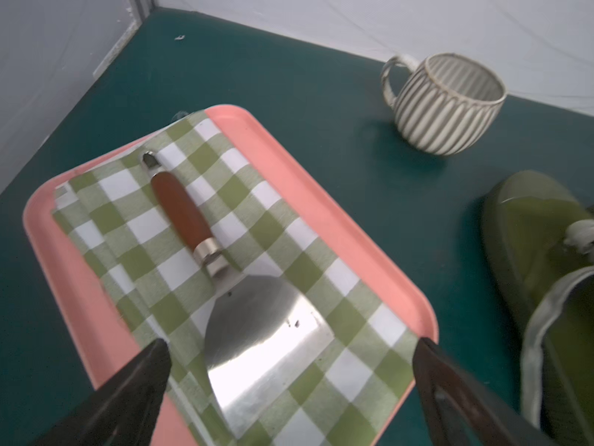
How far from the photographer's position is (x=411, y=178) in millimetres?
289

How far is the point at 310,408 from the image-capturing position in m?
0.167

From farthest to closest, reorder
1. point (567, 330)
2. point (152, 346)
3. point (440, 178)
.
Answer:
point (440, 178) → point (567, 330) → point (152, 346)

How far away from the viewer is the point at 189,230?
0.634 feet

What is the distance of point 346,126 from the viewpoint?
0.313 metres

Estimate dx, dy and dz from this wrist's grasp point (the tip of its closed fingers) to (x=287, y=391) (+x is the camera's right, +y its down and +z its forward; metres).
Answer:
(-0.004, 0.059, 0.076)

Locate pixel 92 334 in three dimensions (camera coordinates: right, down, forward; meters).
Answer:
(-0.146, 0.075, 0.176)

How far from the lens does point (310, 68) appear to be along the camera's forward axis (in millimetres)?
359

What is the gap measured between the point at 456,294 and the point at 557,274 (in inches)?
2.89

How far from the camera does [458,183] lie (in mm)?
297

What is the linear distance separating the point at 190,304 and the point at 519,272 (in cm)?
26.9

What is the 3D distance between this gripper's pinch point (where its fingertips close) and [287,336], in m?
0.088

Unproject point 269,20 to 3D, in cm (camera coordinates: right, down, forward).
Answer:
(-4.4, -30.0, 38.6)

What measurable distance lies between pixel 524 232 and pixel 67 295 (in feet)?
1.248

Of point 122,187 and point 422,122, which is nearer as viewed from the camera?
point 122,187

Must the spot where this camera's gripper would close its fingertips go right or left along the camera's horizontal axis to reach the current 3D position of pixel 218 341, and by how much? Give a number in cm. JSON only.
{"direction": "left", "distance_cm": 5.1}

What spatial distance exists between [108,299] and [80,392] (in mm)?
56

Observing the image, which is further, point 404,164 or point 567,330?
point 404,164

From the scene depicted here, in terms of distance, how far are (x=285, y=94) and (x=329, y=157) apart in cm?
11.0

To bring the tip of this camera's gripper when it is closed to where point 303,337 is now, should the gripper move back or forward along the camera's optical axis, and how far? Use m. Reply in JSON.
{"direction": "forward", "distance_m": 0.088}

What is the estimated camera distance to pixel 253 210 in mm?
225

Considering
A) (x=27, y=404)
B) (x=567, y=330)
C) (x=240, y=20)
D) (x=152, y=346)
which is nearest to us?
(x=152, y=346)

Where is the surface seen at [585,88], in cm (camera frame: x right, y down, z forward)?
(43.7, -19.1, 38.4)

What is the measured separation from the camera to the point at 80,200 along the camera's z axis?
0.680 feet

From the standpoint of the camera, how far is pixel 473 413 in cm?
6.8

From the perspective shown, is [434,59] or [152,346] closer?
[152,346]

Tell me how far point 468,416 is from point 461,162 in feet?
1.028
